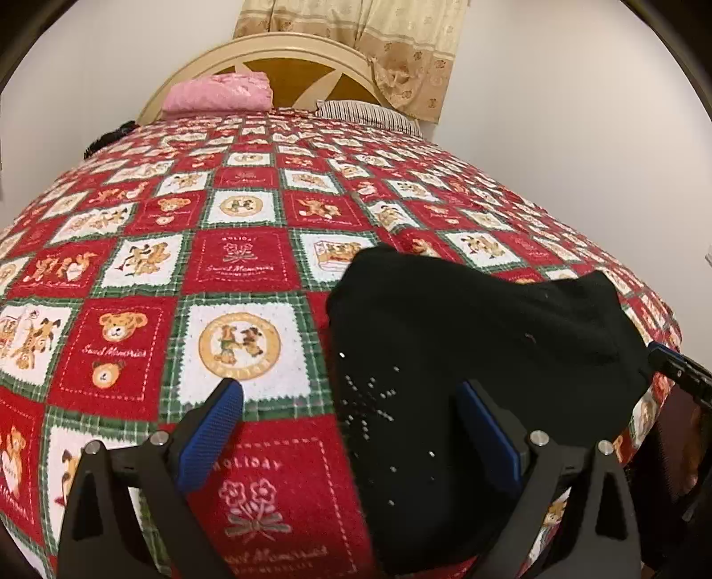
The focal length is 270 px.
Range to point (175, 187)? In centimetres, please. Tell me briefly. Somewhere near 29.3 centimetres.
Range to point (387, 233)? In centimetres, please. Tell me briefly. Somewhere near 29.0 centimetres.
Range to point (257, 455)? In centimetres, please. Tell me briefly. Somewhere near 10.8 centimetres.
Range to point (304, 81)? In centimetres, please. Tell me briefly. Somewhere near 122.7 centimetres.
